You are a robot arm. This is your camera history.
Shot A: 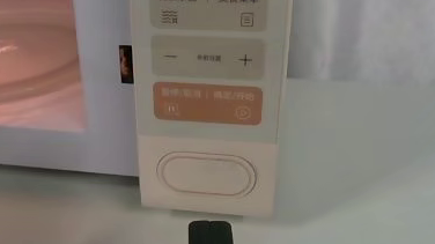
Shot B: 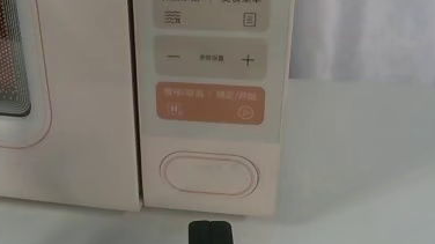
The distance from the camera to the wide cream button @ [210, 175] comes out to 266mm.
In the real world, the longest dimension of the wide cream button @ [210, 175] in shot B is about 57mm.
